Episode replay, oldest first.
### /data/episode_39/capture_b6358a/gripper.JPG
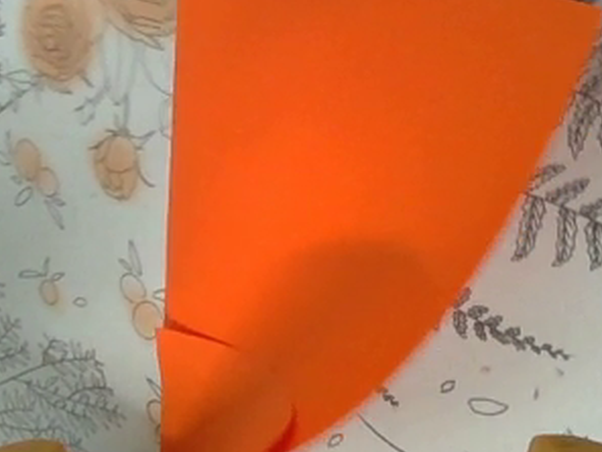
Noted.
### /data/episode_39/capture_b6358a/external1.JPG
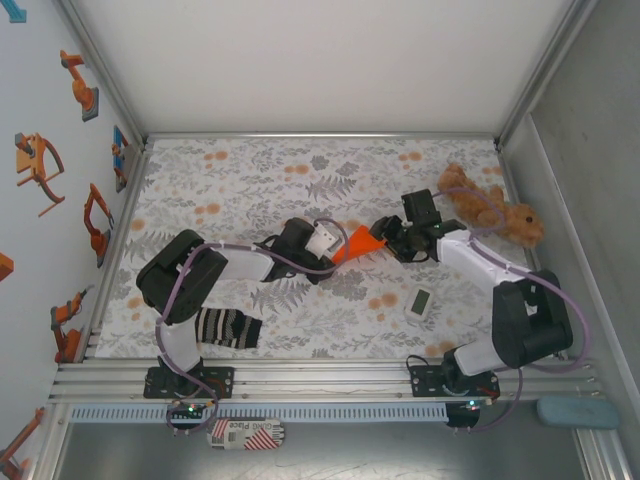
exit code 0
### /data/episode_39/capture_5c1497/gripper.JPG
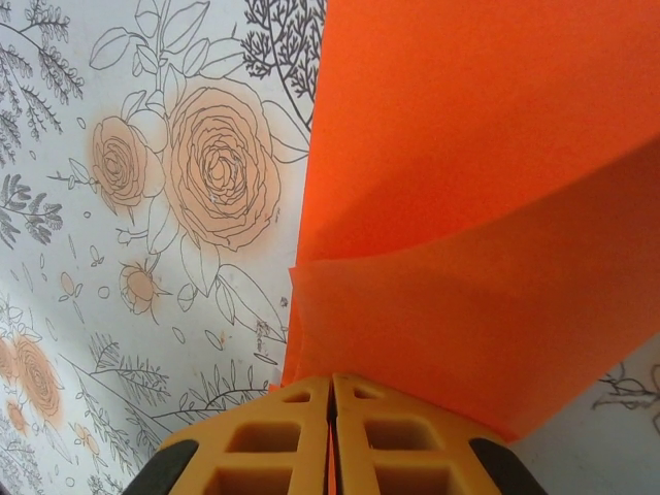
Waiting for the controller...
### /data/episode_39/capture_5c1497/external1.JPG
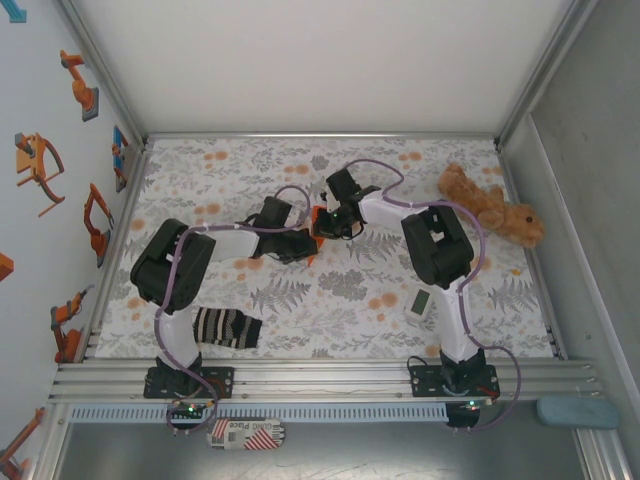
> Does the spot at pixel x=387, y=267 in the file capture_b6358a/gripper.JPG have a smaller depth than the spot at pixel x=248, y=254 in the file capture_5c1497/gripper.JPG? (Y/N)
N.
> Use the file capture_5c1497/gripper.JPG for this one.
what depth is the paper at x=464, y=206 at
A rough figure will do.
Approximately 0.07 m.
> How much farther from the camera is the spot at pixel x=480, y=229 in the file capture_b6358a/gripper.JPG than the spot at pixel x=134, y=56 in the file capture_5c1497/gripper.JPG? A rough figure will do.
0.05 m.
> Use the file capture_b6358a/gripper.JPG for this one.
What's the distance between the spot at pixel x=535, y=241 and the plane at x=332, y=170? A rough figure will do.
Approximately 0.04 m.
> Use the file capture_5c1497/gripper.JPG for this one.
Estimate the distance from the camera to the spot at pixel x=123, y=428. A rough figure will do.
Approximately 0.16 m.
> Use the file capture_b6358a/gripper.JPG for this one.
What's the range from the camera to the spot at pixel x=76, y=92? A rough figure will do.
Approximately 0.22 m.
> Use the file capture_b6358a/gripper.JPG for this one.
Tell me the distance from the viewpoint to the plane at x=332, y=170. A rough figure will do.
Approximately 0.17 m.
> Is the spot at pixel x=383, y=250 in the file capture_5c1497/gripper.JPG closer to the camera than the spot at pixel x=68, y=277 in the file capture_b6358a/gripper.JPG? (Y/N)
Y.
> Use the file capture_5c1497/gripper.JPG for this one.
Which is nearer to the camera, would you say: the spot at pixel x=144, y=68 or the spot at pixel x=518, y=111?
The spot at pixel x=518, y=111.
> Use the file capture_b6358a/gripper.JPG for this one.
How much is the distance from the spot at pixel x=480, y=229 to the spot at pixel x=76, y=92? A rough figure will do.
Approximately 0.12 m.
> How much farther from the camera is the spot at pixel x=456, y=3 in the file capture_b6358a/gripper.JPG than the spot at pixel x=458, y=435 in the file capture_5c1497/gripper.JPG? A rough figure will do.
0.08 m.
